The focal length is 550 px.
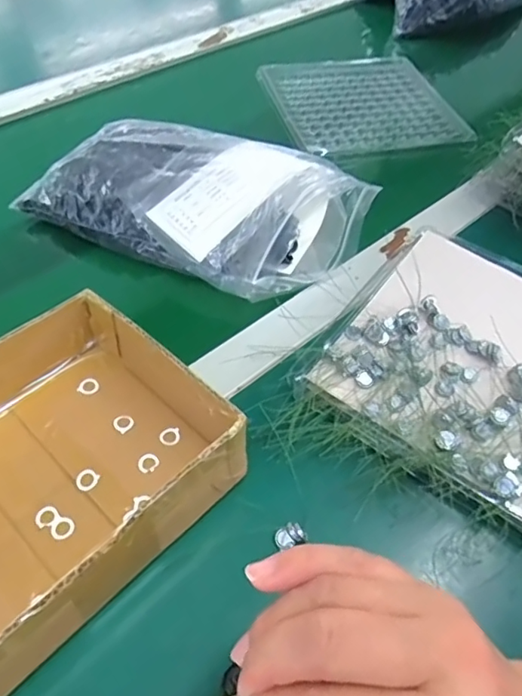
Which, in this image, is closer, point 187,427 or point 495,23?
point 187,427

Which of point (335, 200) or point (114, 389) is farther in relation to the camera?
point (335, 200)

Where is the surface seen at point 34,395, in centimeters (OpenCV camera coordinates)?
(-15.5, 3.2, 37.7)

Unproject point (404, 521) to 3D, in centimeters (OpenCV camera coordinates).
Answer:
(8.9, 10.7, 34.0)

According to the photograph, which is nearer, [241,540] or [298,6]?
[241,540]

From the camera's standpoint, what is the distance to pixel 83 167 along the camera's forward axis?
494 millimetres

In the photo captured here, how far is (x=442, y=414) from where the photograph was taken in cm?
35.8

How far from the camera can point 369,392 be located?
0.372 m

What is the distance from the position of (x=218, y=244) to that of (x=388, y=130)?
31.6 centimetres

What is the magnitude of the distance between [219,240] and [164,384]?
0.144 m

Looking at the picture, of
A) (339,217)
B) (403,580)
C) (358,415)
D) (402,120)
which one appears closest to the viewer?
(403,580)

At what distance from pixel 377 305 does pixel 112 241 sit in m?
0.234

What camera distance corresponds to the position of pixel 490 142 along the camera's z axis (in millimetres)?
544

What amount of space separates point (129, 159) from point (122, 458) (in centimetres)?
27.6

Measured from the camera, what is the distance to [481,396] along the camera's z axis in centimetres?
36.8

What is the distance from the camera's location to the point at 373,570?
19.1 cm

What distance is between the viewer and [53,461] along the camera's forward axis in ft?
1.149

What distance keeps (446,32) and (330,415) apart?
75.7 cm

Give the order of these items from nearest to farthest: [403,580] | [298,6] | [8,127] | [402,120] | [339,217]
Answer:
[403,580]
[339,217]
[8,127]
[402,120]
[298,6]

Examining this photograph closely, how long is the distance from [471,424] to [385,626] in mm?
219

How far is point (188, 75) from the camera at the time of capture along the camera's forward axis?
76.5cm

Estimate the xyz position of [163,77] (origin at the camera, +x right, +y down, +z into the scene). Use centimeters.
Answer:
(-13.0, -36.1, 73.6)

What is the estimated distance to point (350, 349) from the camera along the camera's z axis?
1.287 feet
